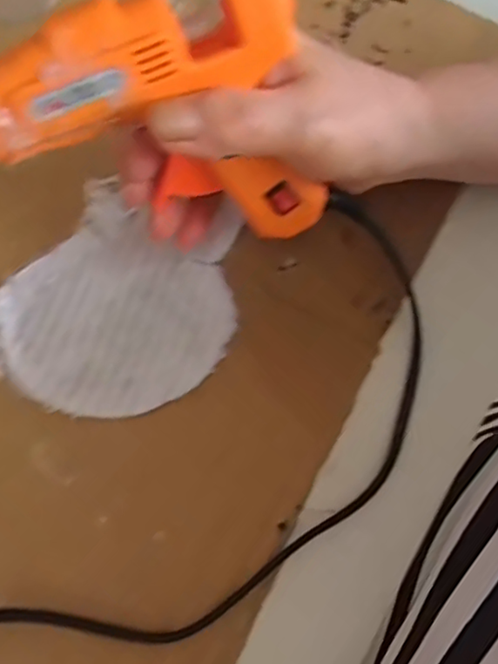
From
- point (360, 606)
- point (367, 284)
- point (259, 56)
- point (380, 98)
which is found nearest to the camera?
point (259, 56)

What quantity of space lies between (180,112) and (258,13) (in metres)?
0.040

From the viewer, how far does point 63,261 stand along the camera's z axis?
0.929ft

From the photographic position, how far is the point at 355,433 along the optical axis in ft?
0.898

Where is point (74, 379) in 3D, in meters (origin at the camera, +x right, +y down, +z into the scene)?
(-0.077, 0.020, 0.270)

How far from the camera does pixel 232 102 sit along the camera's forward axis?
0.199m

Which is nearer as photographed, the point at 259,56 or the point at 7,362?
the point at 259,56

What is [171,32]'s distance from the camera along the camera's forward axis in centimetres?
18.6

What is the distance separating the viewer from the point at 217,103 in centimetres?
19.8

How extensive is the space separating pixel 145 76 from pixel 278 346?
5.27 inches

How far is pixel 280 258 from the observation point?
28.7cm

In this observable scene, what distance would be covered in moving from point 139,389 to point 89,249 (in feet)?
0.235

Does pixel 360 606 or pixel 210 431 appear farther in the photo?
pixel 360 606

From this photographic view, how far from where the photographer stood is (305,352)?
279 mm

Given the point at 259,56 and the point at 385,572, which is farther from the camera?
the point at 385,572

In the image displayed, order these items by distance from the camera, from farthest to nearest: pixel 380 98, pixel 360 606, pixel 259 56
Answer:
pixel 360 606 > pixel 380 98 > pixel 259 56

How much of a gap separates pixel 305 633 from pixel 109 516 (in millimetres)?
133

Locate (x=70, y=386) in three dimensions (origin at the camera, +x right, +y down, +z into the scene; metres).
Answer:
(-0.078, 0.023, 0.269)

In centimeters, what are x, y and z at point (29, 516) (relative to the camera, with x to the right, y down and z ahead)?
(-9.1, 7.6, 26.0)

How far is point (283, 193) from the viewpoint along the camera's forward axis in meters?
0.242

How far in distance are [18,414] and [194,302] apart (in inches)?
3.54

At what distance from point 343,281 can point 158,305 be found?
8.8 centimetres

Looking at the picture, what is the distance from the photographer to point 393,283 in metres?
0.283
